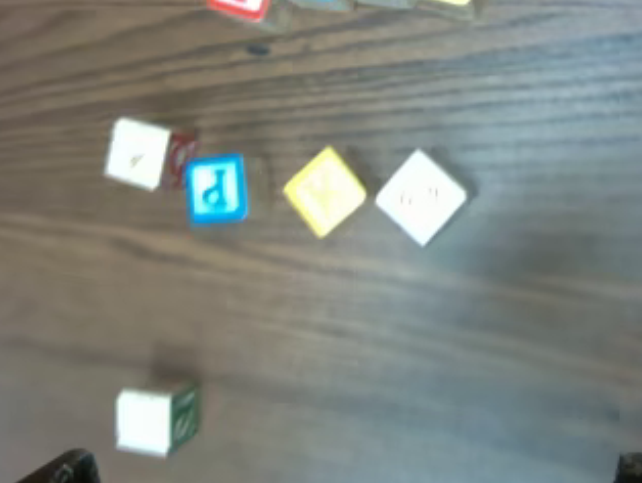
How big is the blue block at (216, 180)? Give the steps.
Physical size ≈ 3.1 cm
Endpoints: (214, 156), (220, 221)
Size in pixels = √((220 - 214)² + (221 - 156)²) = 65 px
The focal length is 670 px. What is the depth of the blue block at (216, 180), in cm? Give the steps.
Distance = focal length · physical size / size in pixels = 670 · 3.1 / 65 = 32.0 cm
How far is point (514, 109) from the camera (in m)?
0.304
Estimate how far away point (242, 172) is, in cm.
31.3
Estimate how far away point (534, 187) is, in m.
0.304
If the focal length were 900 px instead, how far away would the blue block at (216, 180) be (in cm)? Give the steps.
Distance = focal length · physical size / size in pixels = 900 · 3.1 / 65 = 42.9 cm
